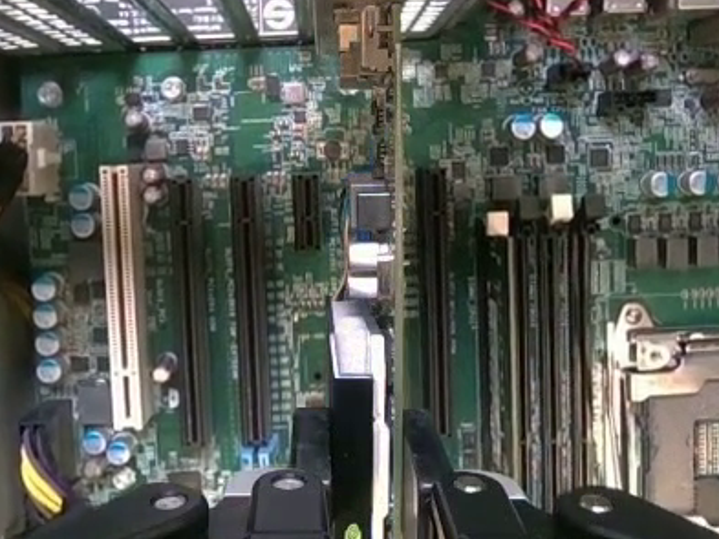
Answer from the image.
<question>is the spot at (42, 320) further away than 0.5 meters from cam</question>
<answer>no</answer>
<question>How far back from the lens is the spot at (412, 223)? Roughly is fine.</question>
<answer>It's 0.23 meters away.</answer>
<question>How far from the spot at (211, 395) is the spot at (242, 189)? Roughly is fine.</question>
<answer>Somewhere around 0.07 meters.</answer>
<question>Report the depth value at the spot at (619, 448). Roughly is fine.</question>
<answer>That's 0.25 meters.</answer>
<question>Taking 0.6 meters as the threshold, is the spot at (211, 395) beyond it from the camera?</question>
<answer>no</answer>
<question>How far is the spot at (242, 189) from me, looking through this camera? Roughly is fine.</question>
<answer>It's roughly 0.23 meters from the lens.</answer>
